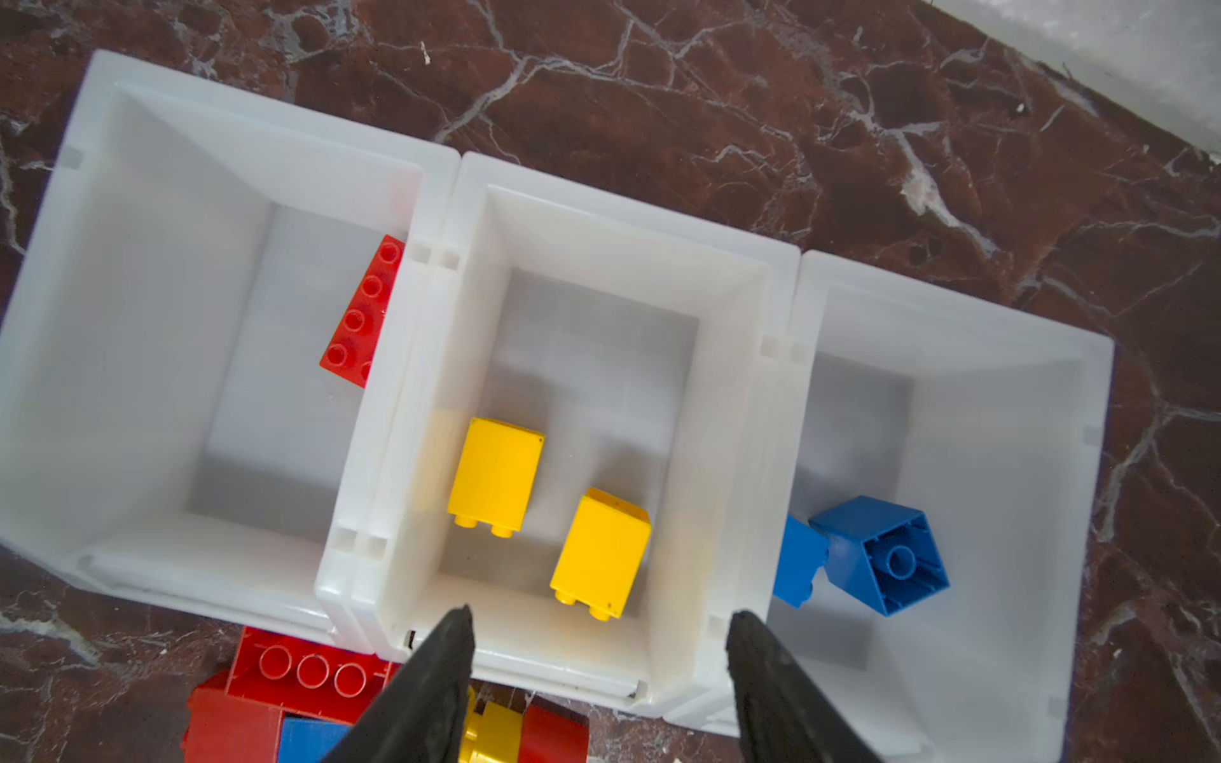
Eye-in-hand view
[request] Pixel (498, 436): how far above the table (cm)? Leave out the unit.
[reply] 3.7
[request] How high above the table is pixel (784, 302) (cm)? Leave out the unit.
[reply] 8.0
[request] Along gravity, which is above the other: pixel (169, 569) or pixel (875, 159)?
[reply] pixel (169, 569)
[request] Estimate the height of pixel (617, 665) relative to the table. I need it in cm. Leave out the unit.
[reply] 4.3
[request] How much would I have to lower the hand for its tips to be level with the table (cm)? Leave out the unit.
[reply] 12.4
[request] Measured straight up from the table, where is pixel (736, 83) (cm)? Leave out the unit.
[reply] 0.0
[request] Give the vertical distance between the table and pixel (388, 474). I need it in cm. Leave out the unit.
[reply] 8.0
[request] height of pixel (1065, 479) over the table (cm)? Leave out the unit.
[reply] 7.8
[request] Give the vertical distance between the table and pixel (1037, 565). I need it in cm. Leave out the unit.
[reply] 7.3
